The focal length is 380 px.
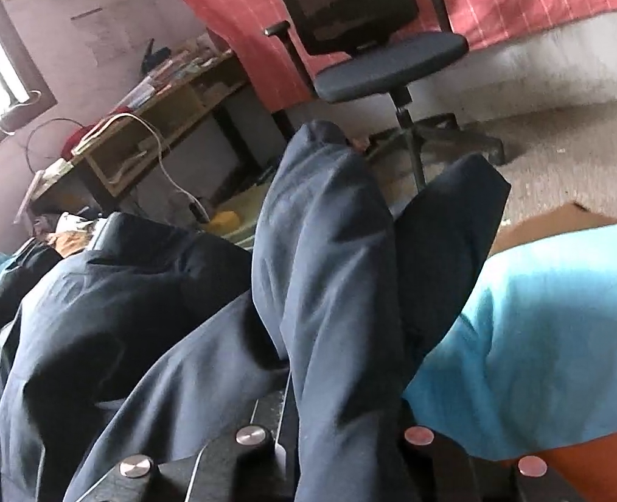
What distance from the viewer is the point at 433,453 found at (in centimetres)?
7.1

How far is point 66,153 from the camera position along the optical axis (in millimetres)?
1029

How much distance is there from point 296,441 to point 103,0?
1818mm

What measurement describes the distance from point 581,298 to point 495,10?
1.40m

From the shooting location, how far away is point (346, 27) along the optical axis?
1.19m

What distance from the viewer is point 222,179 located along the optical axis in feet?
5.83

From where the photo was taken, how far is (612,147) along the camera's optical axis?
3.212 ft

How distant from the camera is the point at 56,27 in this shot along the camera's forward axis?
1001 mm

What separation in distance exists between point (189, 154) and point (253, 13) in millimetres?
684

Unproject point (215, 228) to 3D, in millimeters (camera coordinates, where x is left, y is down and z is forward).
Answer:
(244, -59, 965)

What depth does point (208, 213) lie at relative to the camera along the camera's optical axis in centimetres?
97.4

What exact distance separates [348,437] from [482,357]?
195 mm

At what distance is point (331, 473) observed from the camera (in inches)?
2.57

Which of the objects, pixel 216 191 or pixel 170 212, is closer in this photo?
pixel 170 212

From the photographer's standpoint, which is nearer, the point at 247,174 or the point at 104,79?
the point at 104,79

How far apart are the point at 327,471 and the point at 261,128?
1884 millimetres

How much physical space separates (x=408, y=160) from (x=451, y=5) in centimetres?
67.8

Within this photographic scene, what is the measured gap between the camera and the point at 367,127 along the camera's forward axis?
1.65 m

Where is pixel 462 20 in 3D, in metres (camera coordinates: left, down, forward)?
(-0.582, -0.905, 1.166)

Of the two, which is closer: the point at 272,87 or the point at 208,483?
the point at 208,483

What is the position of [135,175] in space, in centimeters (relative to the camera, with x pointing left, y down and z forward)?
(46.6, -20.4, 91.8)

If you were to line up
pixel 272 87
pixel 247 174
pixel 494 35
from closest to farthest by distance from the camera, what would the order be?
pixel 494 35, pixel 272 87, pixel 247 174

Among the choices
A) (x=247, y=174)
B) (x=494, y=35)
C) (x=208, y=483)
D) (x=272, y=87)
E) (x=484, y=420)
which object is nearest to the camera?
(x=208, y=483)
